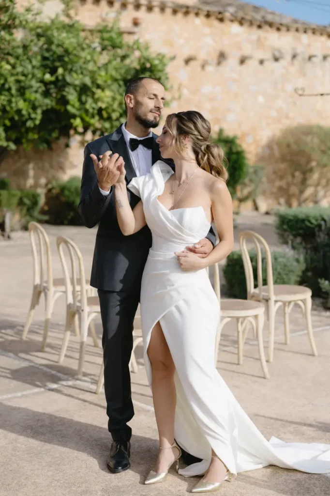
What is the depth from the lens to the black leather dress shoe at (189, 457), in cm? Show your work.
Opposite edges: (180, 448), (201, 460)
Physical size across the view ≈ 11.8 cm
Apparent size = sqrt((201 - 180)^2 + (460 - 448)^2) = 24 px
Focal length ≈ 640 px
Distance = focal length * physical size / apparent size = 640 * 11.8 / 24 = 314.7 cm
